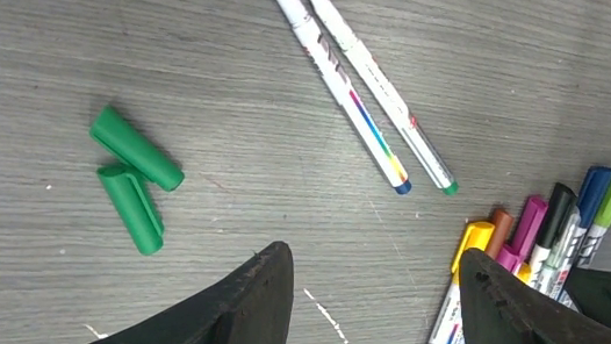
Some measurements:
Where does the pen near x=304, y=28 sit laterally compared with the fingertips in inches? Left 1.2 in
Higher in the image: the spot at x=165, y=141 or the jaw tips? The spot at x=165, y=141
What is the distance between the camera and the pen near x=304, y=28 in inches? 8.3 in
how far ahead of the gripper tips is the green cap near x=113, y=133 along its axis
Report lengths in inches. 2.4 in
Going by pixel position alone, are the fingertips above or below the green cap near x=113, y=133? Below
